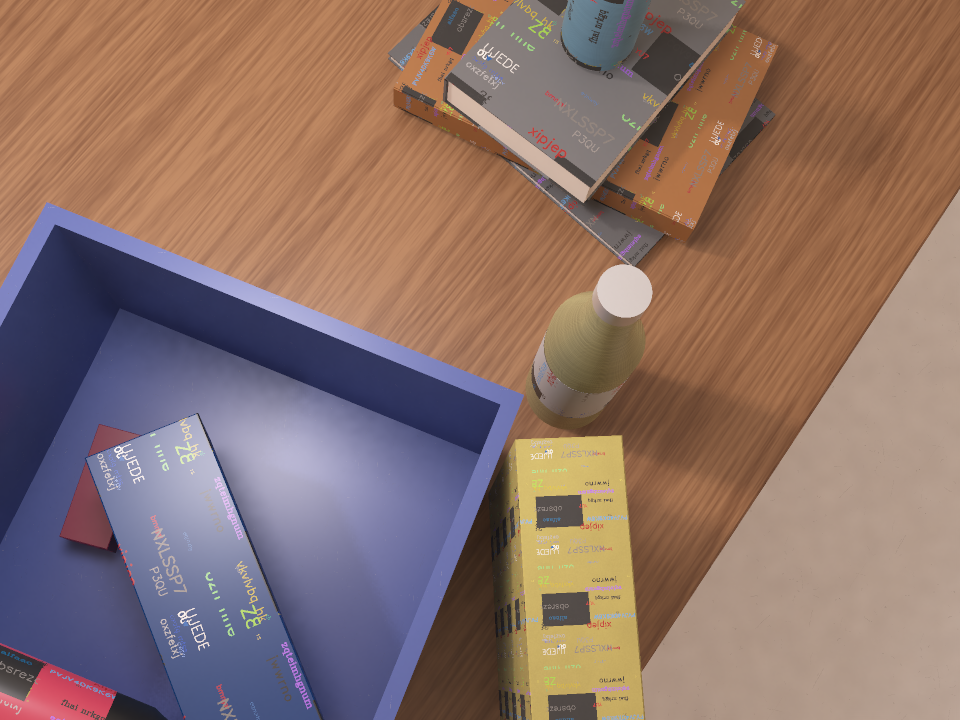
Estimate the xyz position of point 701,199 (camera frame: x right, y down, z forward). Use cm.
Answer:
(16.1, -11.6, 86.8)

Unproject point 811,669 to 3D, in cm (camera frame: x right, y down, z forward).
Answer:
(39.6, 37.0, 142.9)

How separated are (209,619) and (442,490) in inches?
7.74

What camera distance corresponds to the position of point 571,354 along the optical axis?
71.1cm

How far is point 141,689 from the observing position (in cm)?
79.2

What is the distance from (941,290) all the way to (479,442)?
3.208 feet

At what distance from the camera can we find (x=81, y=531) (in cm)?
79.0

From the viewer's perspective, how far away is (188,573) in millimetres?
714

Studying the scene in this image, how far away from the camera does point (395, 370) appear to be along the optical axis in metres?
0.706

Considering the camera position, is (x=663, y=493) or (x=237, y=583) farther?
(x=663, y=493)

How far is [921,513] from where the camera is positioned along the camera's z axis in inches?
58.49

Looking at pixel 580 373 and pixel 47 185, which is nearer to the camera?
pixel 580 373

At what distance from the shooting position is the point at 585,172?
828 millimetres

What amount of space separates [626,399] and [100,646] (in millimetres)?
400

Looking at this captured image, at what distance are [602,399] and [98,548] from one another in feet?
1.168

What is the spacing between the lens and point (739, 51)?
2.953 feet

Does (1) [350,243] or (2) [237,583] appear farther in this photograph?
(1) [350,243]
